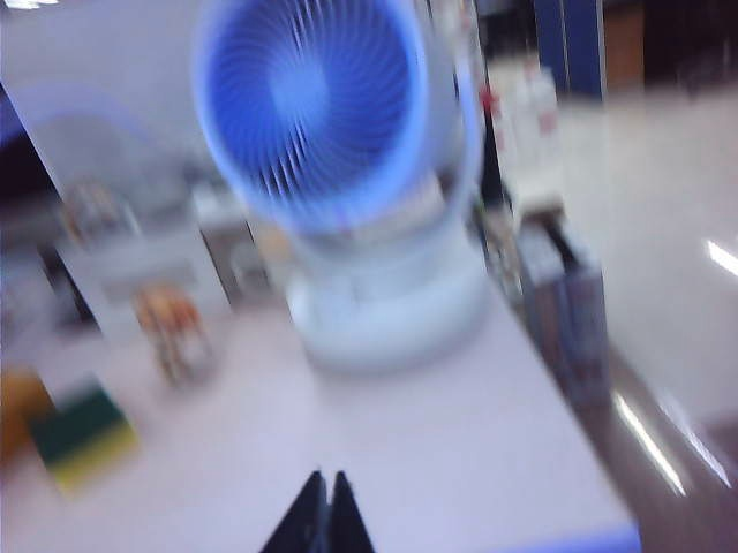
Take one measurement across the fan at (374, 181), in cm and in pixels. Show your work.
Actual size: about 20.5 cm
Opposite edges: (233, 187), (478, 178)
Size in pixels = sqrt((478 - 233)^2 + (187 - 178)^2) = 245 px
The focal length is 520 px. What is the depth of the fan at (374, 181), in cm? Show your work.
Distance = focal length * actual size / size in pixels = 520 * 20.5 / 245 = 43.5 cm
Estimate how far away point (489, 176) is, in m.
1.818
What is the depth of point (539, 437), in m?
0.374
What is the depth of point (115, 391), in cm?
58.4
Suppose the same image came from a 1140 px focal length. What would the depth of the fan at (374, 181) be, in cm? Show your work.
Distance = focal length * actual size / size in pixels = 1140 * 20.5 / 245 = 95.4 cm
